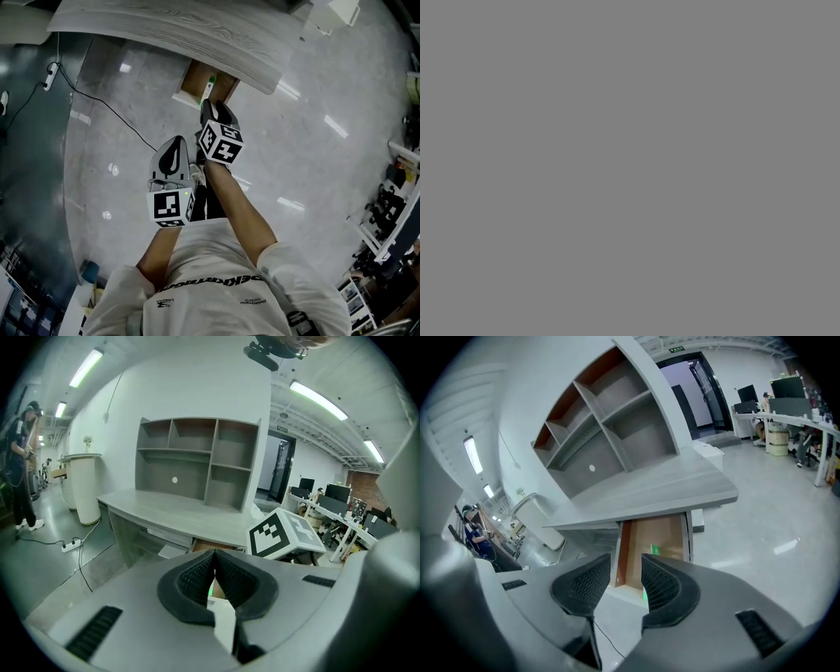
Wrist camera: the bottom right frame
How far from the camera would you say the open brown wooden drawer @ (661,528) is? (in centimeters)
28.6 centimeters.

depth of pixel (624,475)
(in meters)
0.513 meters.

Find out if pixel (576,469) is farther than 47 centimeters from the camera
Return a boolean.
True

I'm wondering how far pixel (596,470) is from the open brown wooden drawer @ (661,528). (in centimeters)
60.1 centimeters.

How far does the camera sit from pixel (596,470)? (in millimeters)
671 millimeters.

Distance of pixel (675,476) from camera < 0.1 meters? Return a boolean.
False

